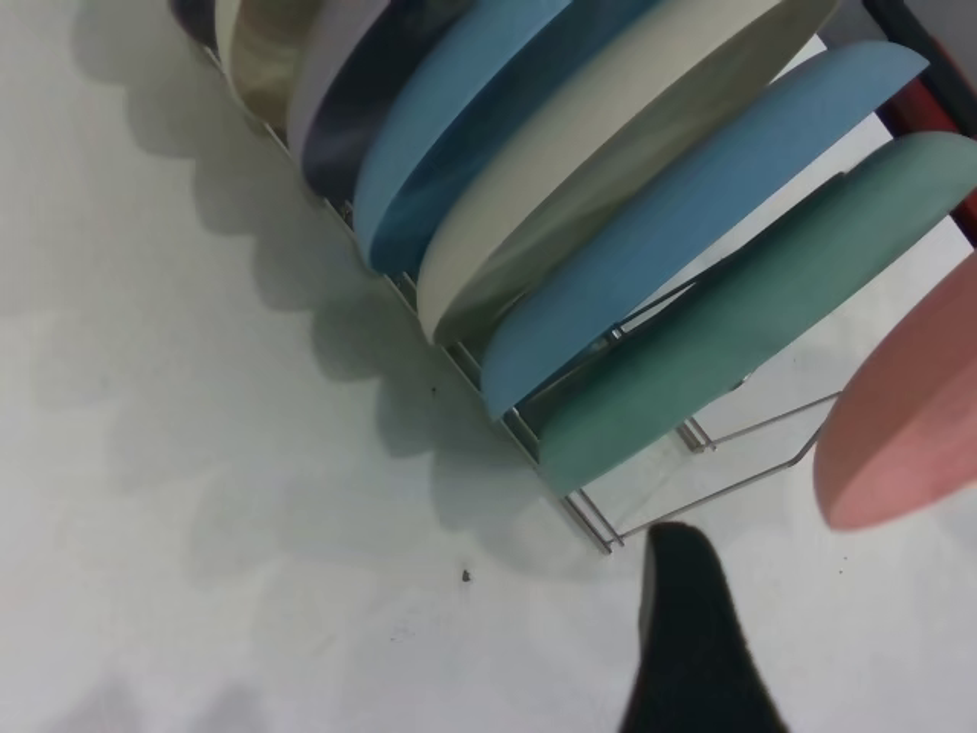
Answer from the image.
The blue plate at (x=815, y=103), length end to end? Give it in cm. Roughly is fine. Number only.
16

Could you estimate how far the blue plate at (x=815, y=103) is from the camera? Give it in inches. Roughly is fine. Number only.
10

